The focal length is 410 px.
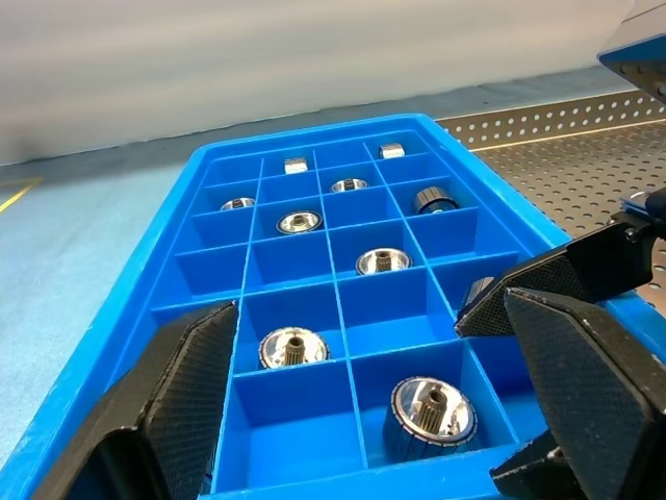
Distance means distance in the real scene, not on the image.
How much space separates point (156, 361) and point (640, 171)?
46.3 cm

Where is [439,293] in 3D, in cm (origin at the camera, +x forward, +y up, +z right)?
(20.0, -1.9, 5.1)

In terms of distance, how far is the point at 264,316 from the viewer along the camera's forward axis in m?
0.22

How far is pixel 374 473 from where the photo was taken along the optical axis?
11.4 centimetres

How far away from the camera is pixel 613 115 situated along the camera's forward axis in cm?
47.2

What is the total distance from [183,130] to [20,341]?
1.497 feet

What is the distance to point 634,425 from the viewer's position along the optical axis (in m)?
0.06

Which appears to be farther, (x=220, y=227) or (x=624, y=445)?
(x=220, y=227)

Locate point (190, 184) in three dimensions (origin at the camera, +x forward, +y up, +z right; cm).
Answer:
(30.2, 5.1, -10.7)

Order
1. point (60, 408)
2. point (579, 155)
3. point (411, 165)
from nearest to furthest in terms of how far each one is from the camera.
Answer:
point (60, 408) → point (411, 165) → point (579, 155)

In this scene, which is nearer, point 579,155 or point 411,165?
point 411,165

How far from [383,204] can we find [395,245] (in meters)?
0.06

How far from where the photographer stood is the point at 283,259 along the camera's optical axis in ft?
0.87

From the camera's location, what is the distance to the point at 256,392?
17.3 cm

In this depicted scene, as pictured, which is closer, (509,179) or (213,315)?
(213,315)

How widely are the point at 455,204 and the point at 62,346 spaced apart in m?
0.27

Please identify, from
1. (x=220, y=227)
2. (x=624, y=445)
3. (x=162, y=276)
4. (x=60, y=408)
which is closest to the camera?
(x=624, y=445)

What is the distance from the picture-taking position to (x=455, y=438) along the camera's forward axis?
0.482 feet

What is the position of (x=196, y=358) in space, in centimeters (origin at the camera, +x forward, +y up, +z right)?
(7.7, -2.0, -2.6)

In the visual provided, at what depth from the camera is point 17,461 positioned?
0.402ft

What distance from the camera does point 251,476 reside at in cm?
16.4

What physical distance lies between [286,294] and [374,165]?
17.4 cm

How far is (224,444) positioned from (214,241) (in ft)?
0.60
